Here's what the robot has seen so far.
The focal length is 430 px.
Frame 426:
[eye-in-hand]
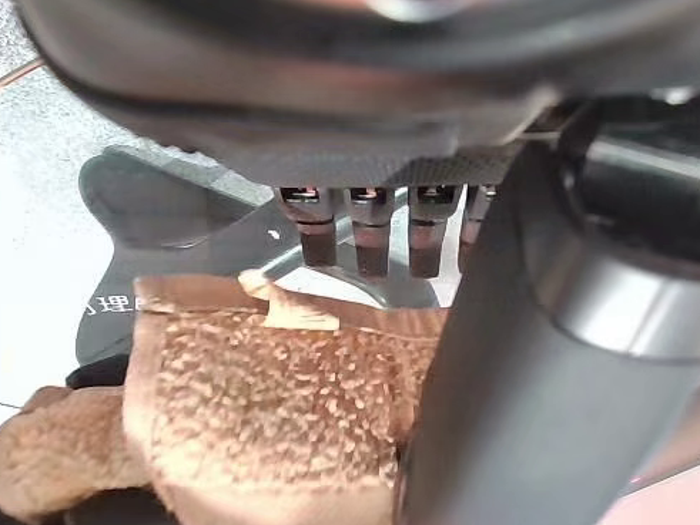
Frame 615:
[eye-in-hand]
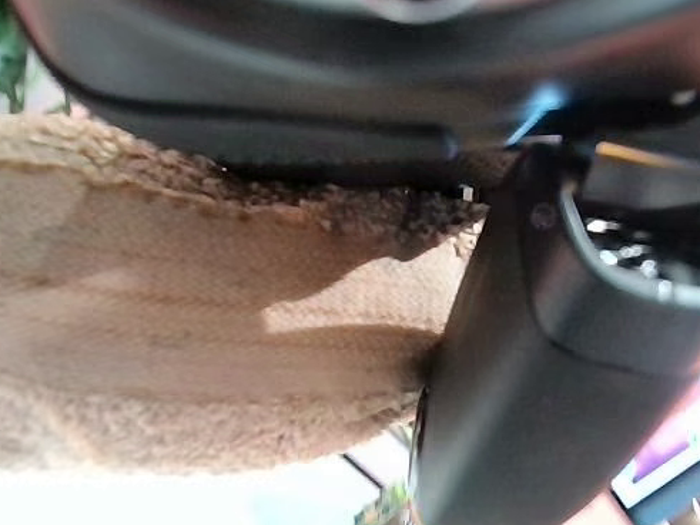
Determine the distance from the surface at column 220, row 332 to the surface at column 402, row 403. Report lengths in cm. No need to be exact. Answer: 4 cm
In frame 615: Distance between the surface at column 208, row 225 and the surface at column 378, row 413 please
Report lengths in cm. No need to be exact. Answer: 5 cm
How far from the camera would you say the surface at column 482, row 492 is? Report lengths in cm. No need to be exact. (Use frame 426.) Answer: 7 cm
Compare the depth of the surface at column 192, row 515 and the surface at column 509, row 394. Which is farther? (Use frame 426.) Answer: the surface at column 192, row 515
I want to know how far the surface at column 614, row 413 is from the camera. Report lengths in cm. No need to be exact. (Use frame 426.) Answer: 6 cm
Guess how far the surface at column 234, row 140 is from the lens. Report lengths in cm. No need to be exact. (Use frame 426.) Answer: 7 cm
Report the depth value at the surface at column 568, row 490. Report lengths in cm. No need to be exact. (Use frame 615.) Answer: 7 cm
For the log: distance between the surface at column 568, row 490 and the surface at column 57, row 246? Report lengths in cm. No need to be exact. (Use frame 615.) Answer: 11 cm
